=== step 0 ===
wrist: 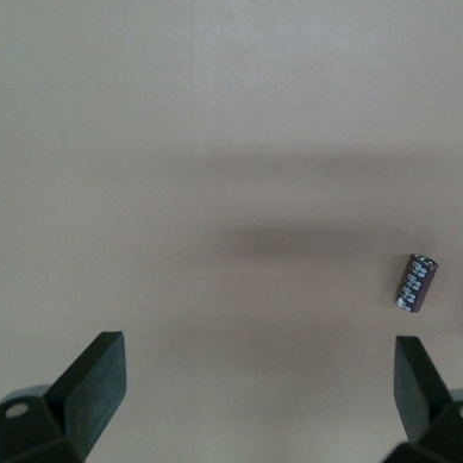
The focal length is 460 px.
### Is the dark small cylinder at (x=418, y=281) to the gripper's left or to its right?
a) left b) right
b

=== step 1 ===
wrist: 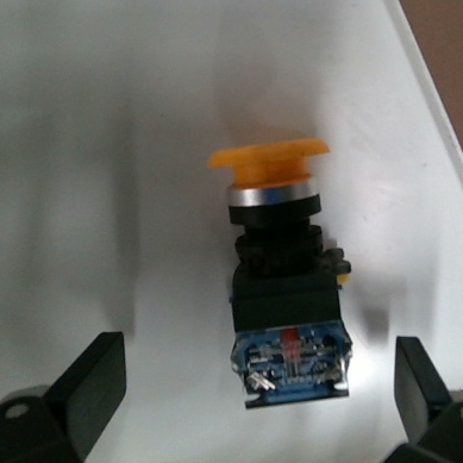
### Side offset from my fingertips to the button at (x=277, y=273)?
0.2 in to the right.

